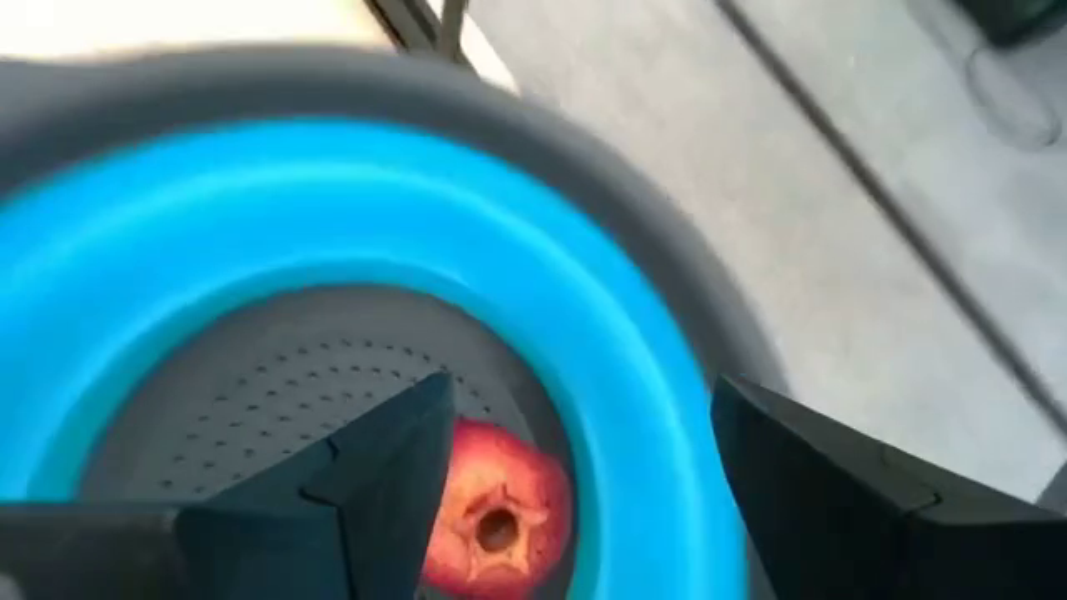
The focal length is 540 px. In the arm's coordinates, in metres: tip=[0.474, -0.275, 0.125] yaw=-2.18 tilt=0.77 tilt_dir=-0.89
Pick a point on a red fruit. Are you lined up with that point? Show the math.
Red fruit: at (492, 510)
Going straight down, the gripper lands at: (513, 436)
Error right in the picture ≈ -0.006 m
Error up in the picture ≈ -0.021 m
Picture right, in the arm's axes = (cos(yaw), sin(yaw)) = (cos(-2.18), sin(-2.18)) = (-0.572, -0.820)
Picture up, in the arm's axes = (-sin(yaw), cos(yaw)) = (0.820, -0.572)
Move = error right × picture right + error up × picture up = -0.006 × (-0.572, -0.820) + (-0.021) × (0.820, -0.572) = (-0.014, 0.017) m
New position = tip + move = (0.474, -0.275) + (-0.014, 0.017) = (0.460, -0.258) m
Length of the move = √((-0.014)² + 0.017²) = 0.022 m
Lined up (within 0.02 m)? 0.022 ≥ 0.02, so no
